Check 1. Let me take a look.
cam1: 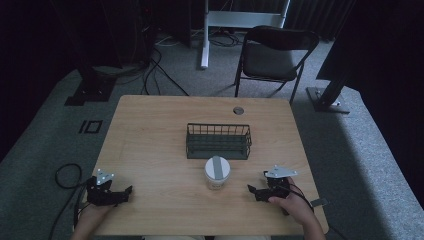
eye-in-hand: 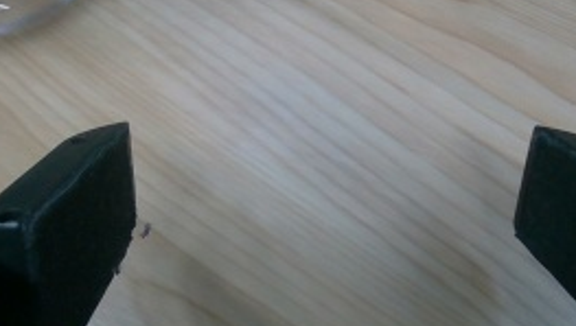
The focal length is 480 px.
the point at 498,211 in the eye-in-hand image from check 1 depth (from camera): 122 millimetres
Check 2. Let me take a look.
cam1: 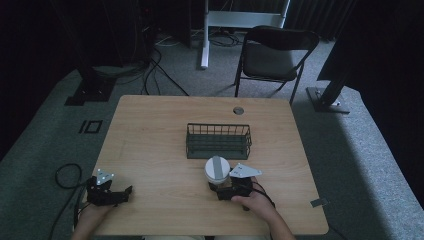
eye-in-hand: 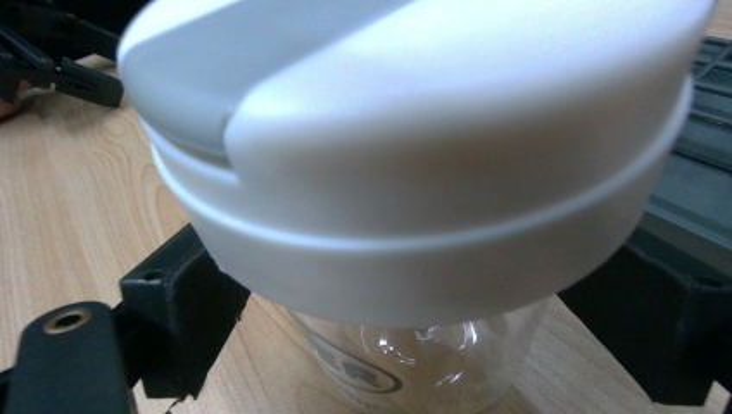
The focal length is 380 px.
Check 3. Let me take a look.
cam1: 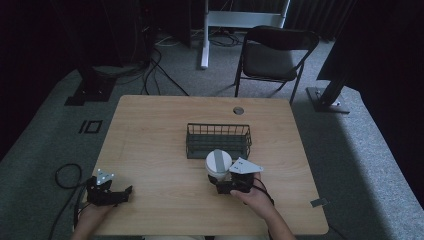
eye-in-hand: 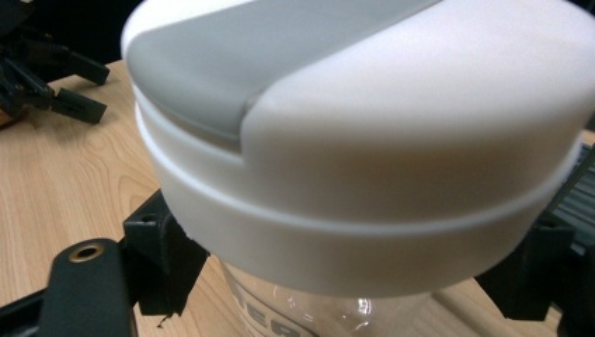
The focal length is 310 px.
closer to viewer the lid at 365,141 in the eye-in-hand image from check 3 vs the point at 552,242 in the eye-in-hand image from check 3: The lid at 365,141 in the eye-in-hand image from check 3
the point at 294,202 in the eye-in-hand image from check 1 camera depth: 124 millimetres
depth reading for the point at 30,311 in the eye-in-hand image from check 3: 60 millimetres
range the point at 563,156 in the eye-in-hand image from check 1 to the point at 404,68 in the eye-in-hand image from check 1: 68 millimetres
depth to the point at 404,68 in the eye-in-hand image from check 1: 142 millimetres
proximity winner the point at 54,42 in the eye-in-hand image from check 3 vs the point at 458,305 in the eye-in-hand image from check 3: The point at 458,305 in the eye-in-hand image from check 3
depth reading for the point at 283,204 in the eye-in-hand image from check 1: 124 millimetres
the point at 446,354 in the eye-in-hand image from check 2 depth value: 115 millimetres
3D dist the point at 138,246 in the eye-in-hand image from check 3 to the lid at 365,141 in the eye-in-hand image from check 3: 59 millimetres
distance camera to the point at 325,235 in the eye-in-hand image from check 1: 120 millimetres
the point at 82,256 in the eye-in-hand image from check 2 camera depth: 188 millimetres
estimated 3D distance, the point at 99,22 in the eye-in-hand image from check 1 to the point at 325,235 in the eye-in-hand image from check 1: 104 millimetres
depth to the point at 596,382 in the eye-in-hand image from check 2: 119 millimetres
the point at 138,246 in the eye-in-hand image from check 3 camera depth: 70 millimetres
